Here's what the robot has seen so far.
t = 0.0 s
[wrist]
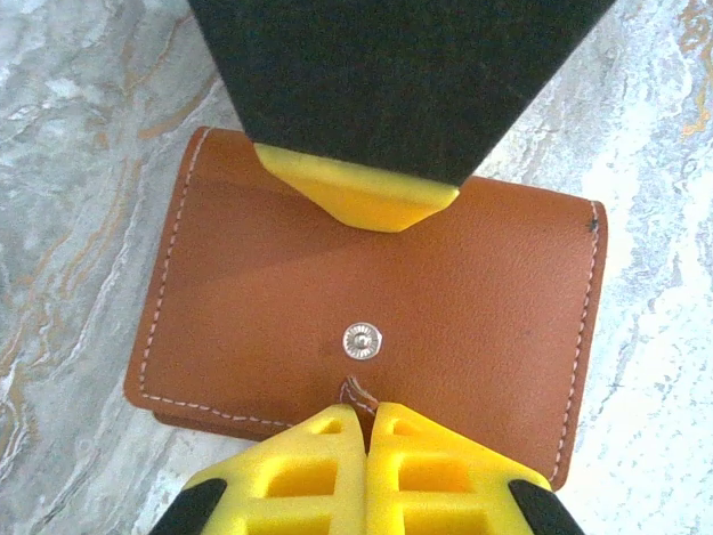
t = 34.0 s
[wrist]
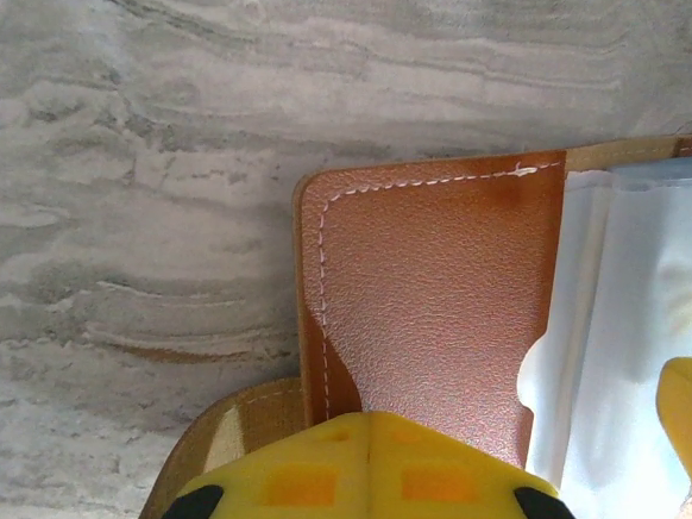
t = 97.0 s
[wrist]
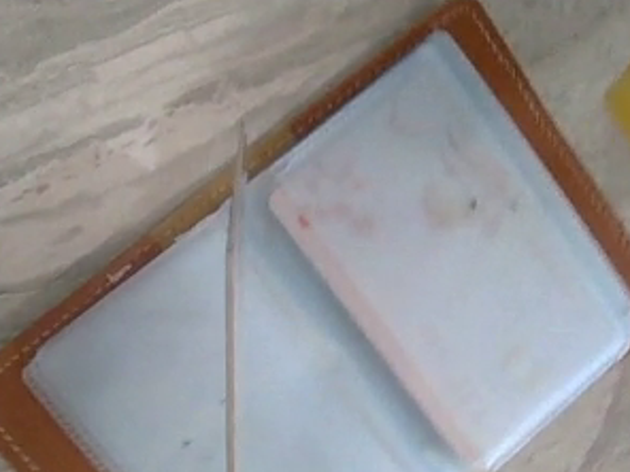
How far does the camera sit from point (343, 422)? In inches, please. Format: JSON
{"answer_in": 8}
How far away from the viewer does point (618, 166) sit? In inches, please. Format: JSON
{"answer_in": 9}
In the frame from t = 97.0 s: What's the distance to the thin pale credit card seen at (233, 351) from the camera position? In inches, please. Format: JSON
{"answer_in": 8}
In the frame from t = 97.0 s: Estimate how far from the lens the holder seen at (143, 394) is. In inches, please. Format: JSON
{"answer_in": 7}
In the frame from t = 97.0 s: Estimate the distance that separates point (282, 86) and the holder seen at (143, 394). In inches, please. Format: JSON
{"answer_in": 3}
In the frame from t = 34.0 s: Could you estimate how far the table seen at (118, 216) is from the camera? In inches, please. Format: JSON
{"answer_in": 3}
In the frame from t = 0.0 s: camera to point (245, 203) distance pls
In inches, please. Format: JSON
{"answer_in": 4}
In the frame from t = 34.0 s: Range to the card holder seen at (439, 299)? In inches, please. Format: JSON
{"answer_in": 4}
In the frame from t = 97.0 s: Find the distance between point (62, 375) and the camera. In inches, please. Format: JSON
{"answer_in": 7}
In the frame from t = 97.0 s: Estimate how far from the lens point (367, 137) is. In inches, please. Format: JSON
{"answer_in": 8}
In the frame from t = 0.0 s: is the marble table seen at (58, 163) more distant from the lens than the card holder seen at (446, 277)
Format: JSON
{"answer": true}
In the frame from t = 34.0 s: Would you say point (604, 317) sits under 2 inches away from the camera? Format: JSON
{"answer": false}
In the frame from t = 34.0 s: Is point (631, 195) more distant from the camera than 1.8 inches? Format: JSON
{"answer": true}
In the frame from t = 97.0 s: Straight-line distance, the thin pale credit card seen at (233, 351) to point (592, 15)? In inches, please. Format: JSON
{"answer_in": 5}
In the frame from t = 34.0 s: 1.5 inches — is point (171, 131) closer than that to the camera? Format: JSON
{"answer": false}
